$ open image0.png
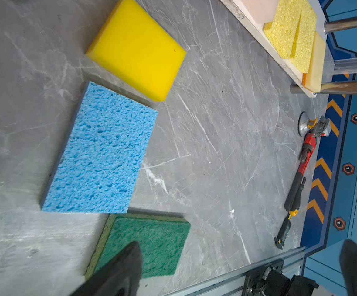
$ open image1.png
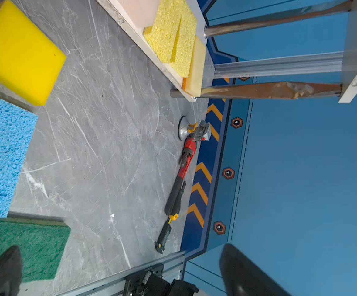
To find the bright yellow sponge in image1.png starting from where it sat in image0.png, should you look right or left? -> left
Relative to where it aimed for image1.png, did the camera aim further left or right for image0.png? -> left
